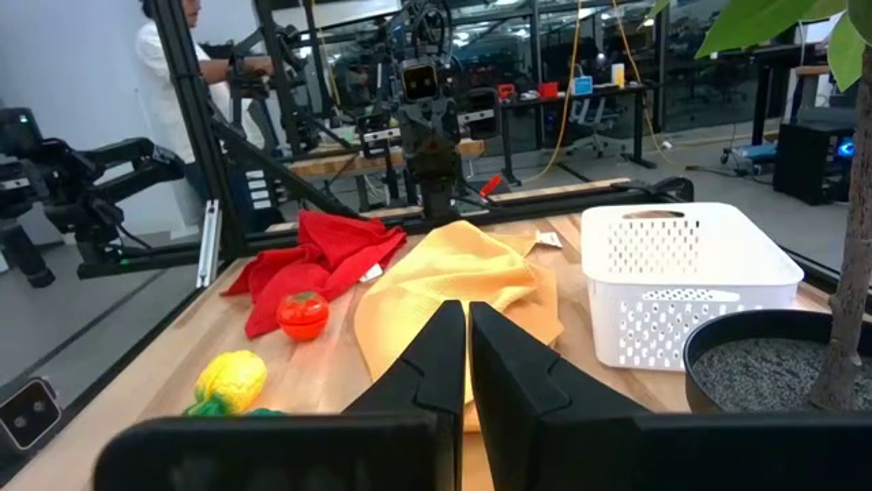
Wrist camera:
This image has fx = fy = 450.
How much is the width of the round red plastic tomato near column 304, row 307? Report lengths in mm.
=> 52 millimetres
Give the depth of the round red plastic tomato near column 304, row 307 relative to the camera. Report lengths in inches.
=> 18.3 inches
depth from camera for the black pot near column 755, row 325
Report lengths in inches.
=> 9.8 inches
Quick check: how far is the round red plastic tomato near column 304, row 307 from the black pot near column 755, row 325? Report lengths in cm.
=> 38.5 centimetres
